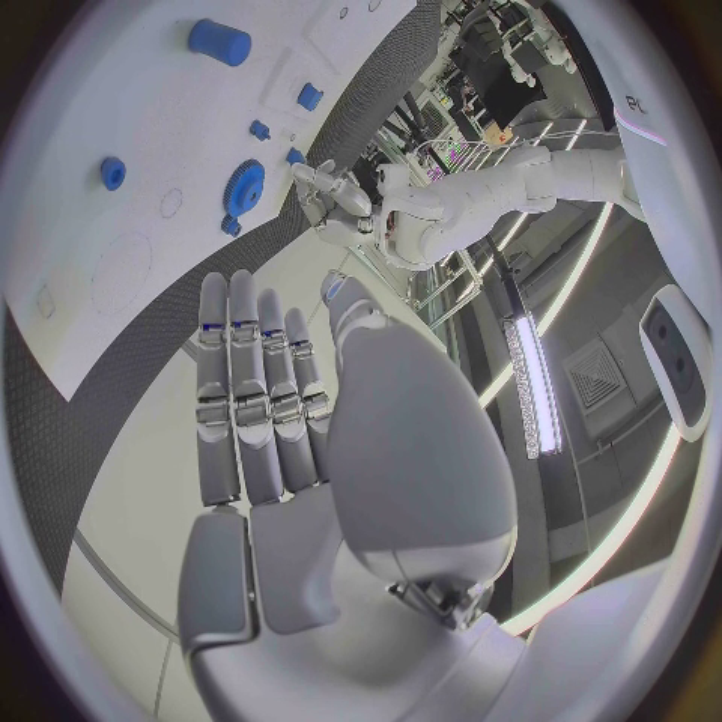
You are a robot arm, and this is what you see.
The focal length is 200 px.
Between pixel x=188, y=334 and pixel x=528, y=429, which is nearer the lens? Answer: pixel x=188, y=334
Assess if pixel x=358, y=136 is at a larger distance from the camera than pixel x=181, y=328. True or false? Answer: true
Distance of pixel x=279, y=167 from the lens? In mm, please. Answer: 238
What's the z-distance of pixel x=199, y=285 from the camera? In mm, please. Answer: 253
